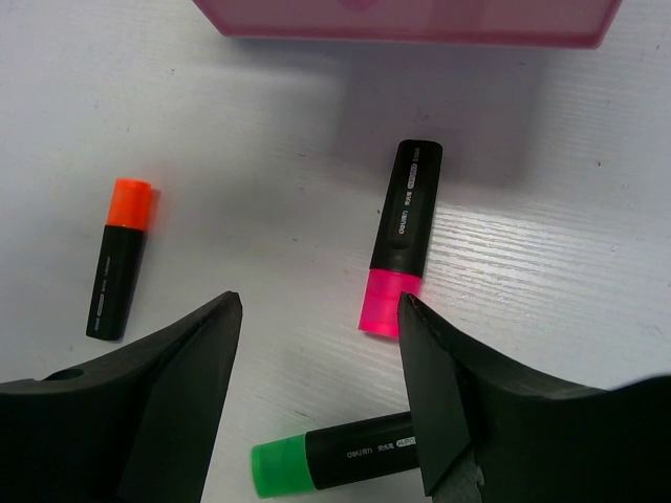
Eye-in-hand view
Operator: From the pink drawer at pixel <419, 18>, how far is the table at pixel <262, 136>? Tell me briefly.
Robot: Roughly 5.2 in in a straight line.
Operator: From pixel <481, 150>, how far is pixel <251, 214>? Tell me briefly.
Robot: Roughly 5.4 in in a straight line.
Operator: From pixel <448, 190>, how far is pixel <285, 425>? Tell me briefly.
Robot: Roughly 6.1 in in a straight line.
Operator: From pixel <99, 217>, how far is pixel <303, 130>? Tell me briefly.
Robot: Roughly 6.4 in in a straight line.
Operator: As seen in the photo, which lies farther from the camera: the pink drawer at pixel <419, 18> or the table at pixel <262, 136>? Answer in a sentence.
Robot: The table is further away.
